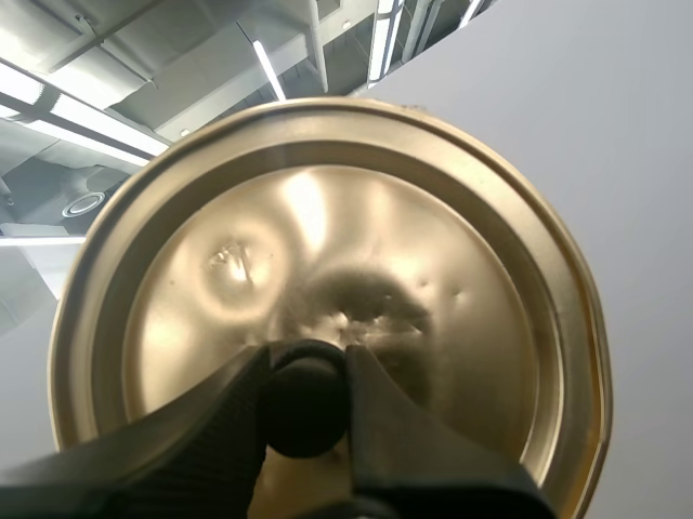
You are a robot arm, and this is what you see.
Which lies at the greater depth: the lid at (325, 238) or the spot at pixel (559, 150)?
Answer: the spot at pixel (559, 150)
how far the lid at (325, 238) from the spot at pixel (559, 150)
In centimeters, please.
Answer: 35.8cm
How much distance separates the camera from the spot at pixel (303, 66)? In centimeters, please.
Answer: 368.6cm
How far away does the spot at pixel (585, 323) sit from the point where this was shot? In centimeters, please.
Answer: 13.0cm
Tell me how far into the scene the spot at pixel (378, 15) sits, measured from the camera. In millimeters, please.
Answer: 2796mm
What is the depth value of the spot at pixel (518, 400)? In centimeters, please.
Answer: 13.7cm
